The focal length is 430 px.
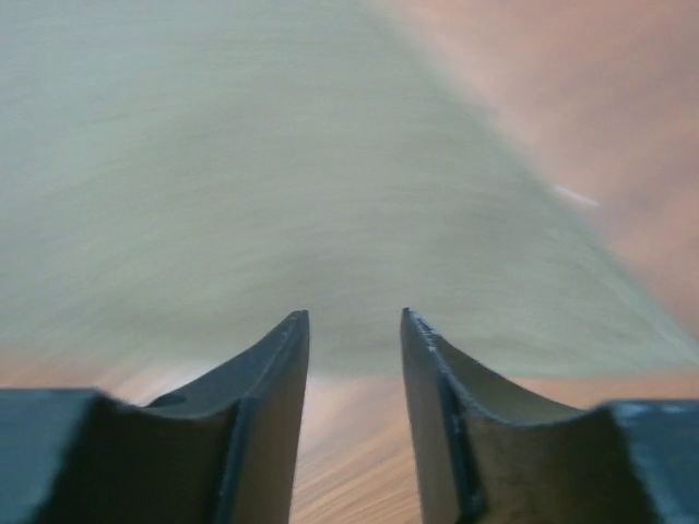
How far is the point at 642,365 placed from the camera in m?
0.268

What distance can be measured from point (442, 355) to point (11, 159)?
27.9 cm

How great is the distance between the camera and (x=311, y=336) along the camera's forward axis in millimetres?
265

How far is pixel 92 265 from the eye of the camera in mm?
259

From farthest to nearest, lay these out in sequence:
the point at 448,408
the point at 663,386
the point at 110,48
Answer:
the point at 663,386 > the point at 110,48 > the point at 448,408

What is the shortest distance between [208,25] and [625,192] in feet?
0.839

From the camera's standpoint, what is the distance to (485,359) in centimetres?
26.7

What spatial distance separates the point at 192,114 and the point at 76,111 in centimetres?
6.7

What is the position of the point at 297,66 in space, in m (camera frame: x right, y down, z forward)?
(-0.034, -0.113, 0.238)

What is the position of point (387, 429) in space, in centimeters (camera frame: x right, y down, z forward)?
(1.9, 10.4, 27.6)

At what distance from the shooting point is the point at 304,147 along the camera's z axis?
0.805 ft

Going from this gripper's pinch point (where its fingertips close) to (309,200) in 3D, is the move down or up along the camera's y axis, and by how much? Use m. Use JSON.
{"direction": "up", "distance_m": 0.058}

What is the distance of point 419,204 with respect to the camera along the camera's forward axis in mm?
251

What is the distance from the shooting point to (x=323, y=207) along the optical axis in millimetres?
251

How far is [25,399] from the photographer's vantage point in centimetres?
3.4

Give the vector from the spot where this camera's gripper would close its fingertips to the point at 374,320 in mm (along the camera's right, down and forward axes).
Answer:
(11, 14, 114)

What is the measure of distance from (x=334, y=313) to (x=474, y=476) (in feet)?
0.669

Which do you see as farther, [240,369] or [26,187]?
[26,187]

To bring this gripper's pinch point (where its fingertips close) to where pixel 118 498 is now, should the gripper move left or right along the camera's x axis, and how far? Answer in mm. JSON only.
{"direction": "left", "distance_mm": 20}

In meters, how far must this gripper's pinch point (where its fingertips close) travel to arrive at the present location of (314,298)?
0.114

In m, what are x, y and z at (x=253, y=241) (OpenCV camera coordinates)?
(-0.062, -0.016, 0.255)

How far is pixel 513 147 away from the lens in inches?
9.65

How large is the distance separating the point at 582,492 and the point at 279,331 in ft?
0.309

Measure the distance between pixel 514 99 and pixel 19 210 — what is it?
297mm

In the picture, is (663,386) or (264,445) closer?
(264,445)

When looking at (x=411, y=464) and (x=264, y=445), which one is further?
(x=411, y=464)

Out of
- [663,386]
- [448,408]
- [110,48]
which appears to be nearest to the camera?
[448,408]
